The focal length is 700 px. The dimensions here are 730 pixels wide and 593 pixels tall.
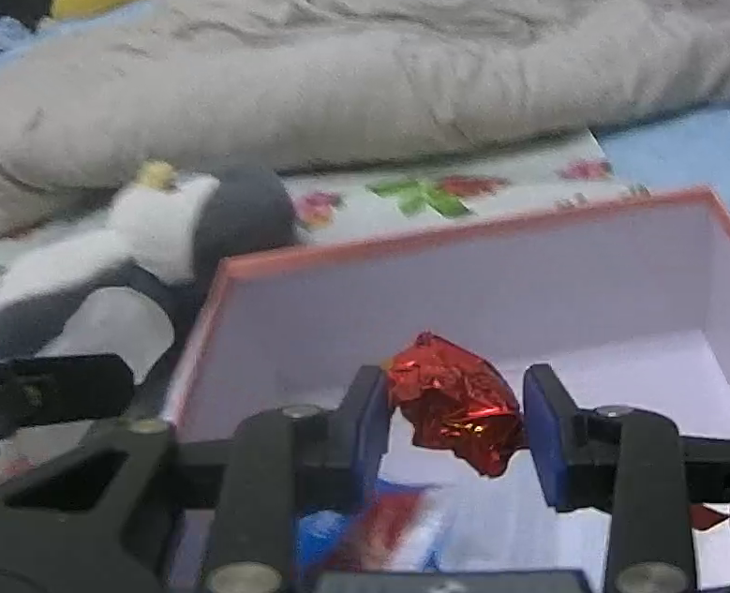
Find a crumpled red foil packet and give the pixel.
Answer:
(459, 402)

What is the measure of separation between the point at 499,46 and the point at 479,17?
8.2cm

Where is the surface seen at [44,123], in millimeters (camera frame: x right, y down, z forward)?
(-384, -192, 744)

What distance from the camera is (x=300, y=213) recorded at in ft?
2.062

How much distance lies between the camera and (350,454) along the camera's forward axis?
0.107 m

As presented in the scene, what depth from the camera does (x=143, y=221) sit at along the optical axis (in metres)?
0.516

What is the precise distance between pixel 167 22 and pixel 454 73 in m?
0.640

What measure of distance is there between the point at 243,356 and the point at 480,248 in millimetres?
161

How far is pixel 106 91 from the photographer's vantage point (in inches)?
30.66

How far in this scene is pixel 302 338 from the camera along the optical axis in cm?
46.6

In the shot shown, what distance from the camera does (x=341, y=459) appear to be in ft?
0.344

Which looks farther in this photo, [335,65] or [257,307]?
[335,65]

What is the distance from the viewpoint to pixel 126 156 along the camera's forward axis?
70.8 cm

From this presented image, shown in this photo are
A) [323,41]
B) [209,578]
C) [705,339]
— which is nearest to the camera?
[209,578]

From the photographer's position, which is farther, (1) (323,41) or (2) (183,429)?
(1) (323,41)

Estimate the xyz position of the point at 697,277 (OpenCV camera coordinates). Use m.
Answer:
(0.213, -0.009, 0.413)

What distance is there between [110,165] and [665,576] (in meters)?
0.740

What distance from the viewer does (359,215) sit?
1.993 feet
